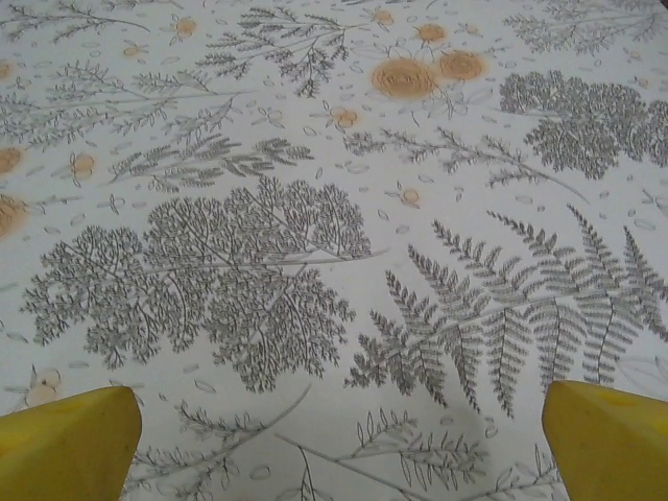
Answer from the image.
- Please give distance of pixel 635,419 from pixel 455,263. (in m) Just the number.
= 0.122
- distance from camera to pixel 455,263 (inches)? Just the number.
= 7.5
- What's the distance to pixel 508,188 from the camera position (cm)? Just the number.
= 21.4
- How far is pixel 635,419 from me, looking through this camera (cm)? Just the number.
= 7.1
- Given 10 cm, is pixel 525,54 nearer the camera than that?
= No.
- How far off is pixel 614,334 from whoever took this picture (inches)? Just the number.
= 6.9
